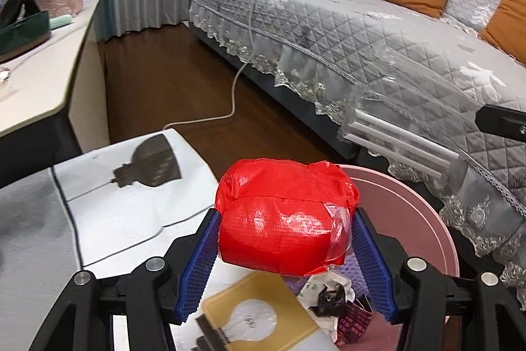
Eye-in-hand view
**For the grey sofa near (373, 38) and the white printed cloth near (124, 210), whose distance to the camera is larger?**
grey sofa

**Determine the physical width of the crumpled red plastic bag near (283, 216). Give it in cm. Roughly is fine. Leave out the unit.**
6

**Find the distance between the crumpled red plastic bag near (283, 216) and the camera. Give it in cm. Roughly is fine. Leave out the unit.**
11

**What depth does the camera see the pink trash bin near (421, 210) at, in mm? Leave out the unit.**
306

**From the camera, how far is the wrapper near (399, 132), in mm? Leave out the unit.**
506

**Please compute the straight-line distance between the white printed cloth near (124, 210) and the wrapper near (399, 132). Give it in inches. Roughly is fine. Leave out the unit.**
19

